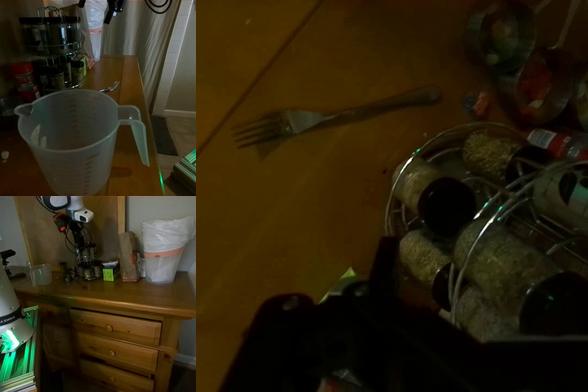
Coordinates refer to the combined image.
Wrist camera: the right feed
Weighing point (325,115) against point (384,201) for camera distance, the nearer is point (325,115).
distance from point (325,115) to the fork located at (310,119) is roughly 13 millimetres
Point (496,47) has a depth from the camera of 367 millimetres.
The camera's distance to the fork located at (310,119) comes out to 344 millimetres.
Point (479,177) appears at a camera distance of 363 millimetres.
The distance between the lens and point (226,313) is 387 millimetres.
